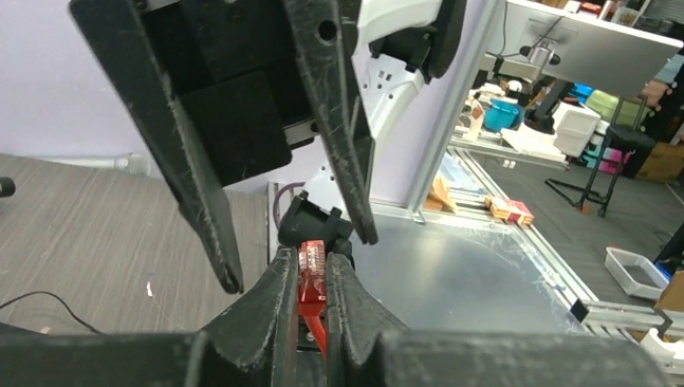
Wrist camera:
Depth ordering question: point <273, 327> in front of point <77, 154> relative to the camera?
Yes.

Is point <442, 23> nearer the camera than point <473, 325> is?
Yes.

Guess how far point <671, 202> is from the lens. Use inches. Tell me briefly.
Somewhere near 183.4 inches.

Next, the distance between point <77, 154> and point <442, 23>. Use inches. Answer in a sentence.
That's roughly 26.0 inches.

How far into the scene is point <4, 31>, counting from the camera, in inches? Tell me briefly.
26.7 inches.

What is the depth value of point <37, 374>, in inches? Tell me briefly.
Somewhere near 1.2 inches.

